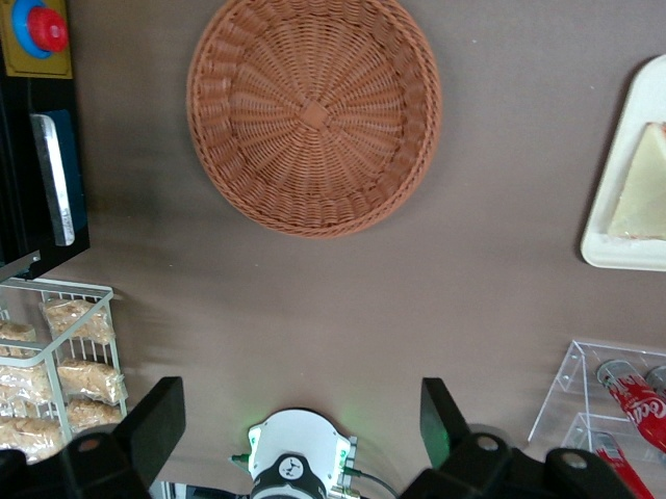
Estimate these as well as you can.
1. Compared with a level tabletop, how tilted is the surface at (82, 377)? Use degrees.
about 10°
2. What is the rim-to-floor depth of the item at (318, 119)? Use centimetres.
about 4 centimeters
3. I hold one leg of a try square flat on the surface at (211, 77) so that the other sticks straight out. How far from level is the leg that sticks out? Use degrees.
about 35°
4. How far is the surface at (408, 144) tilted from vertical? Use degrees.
about 27°
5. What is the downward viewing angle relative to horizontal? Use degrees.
about 65°
